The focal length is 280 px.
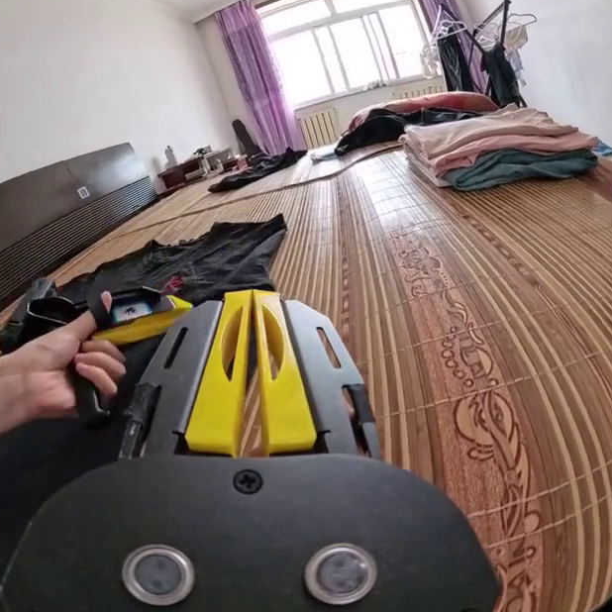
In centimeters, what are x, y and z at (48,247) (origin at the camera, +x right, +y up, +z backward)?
(-163.8, 31.7, -124.9)

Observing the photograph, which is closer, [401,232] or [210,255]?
[401,232]

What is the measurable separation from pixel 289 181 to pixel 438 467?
1092 millimetres

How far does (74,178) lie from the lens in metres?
1.423

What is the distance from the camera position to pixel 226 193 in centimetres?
124.9

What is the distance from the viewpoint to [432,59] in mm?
3044

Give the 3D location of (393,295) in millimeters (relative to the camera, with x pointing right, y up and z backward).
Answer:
(109, 11, -345)

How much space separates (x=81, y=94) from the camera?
138.0 cm

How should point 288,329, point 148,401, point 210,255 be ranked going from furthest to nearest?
point 210,255 → point 288,329 → point 148,401

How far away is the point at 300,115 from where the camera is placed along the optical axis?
12.812 ft

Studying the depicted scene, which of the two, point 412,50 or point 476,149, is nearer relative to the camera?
point 476,149

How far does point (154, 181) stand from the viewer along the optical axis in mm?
2317

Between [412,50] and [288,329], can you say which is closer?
[288,329]

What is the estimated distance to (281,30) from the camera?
3.101m

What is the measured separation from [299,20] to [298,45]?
0.468 metres

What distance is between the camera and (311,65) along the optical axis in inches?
136.19

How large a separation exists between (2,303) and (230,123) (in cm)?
435.5

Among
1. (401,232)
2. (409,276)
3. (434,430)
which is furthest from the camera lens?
(401,232)

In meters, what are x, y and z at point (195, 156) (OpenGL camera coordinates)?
(-1.082, 1.493, -2.383)

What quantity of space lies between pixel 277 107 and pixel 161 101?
1980mm

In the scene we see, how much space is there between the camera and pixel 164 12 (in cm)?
220.2

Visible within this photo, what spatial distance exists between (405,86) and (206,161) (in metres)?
3.585

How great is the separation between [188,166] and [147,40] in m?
2.043
